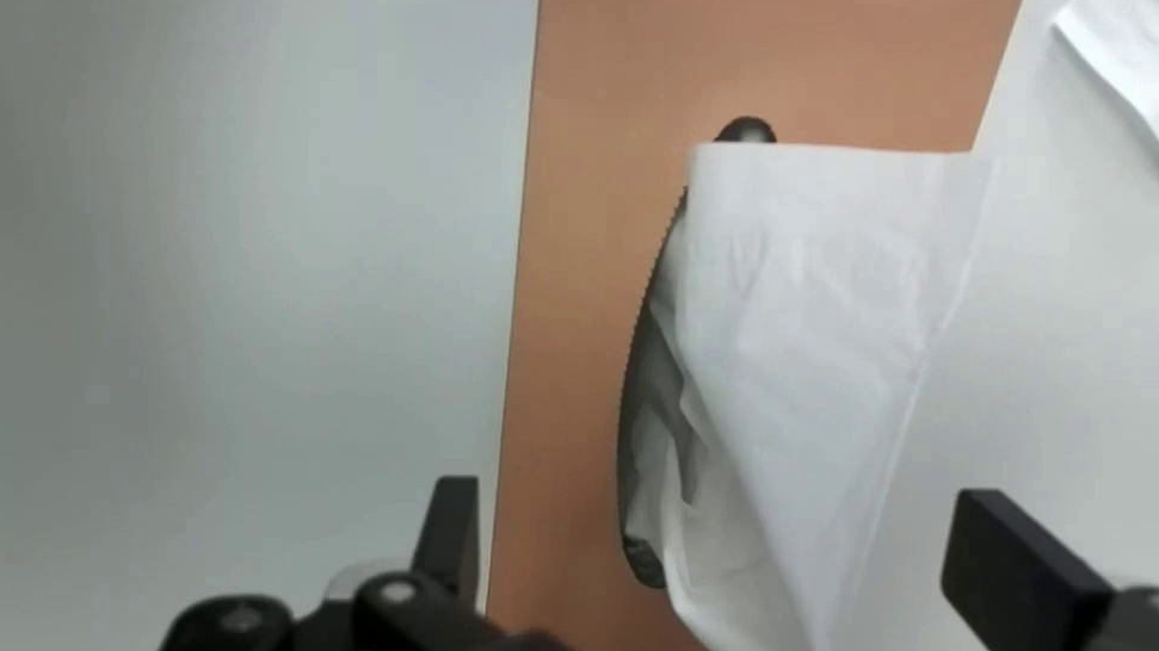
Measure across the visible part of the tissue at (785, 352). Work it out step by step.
Real span: about 10.6 cm
Edge pixels: (692, 631), (853, 149)
Apparent span = sqrt((853 - 692)^2 + (631 - 149)^2) = 508 px
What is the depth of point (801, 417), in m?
0.17
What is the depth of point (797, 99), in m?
0.23
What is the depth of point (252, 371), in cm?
43.2
